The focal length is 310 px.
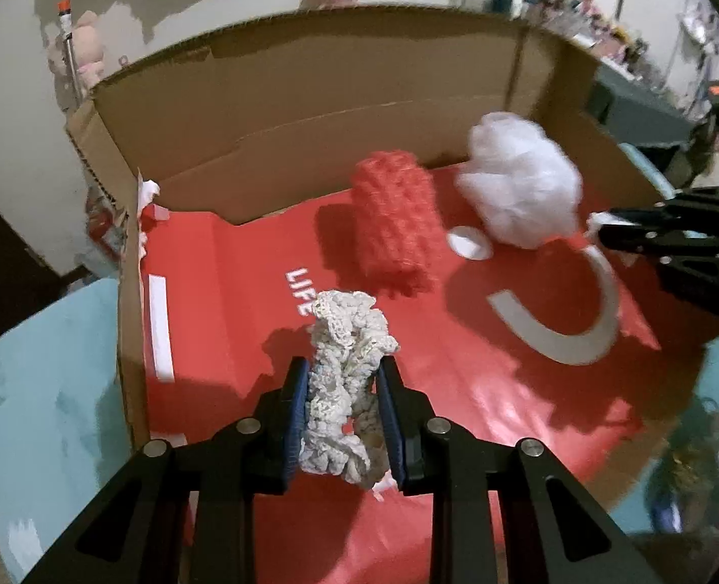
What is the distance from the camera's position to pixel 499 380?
0.159m

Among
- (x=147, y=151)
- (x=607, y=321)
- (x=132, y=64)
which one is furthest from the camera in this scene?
(x=607, y=321)

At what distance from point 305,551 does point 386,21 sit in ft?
0.905

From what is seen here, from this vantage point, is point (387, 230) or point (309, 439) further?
point (387, 230)

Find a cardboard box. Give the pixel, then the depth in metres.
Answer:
(293, 131), 0.167 metres

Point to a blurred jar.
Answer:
(698, 464)

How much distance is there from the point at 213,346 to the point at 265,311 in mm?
42

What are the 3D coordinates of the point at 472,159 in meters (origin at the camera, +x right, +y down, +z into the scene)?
(0.079, -0.090, 0.191)

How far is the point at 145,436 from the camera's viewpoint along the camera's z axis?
3.41 inches

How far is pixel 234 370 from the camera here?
0.144m

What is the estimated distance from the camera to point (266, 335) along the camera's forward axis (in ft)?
0.560

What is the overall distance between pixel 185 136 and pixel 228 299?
9.7cm

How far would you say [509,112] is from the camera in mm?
210

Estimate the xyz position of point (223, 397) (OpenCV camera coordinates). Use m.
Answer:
(-0.064, 0.051, 0.133)

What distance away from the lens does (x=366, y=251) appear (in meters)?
0.164

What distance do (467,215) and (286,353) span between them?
0.160 meters

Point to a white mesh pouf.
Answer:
[520, 187]

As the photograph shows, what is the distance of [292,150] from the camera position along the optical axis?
0.179m

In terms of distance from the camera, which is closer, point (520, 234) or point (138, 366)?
point (138, 366)

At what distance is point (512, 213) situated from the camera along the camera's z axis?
0.178 metres
